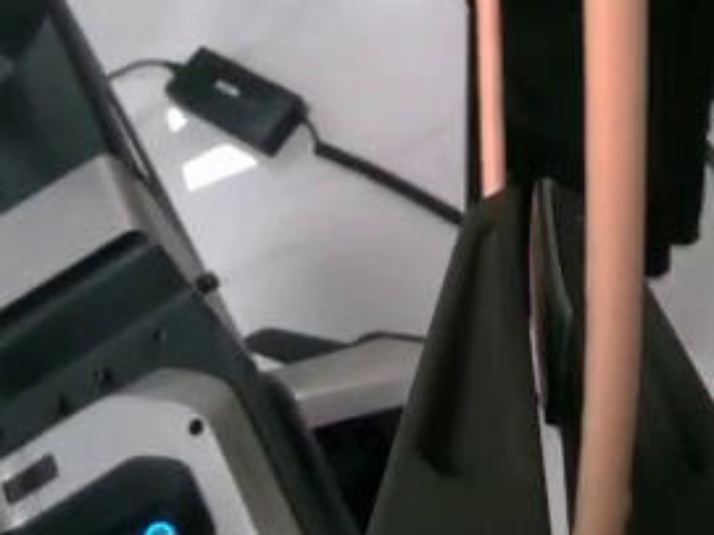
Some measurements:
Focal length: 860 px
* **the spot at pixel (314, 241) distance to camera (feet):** 4.1
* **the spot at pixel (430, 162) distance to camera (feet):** 4.2
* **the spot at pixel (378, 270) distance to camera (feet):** 4.0
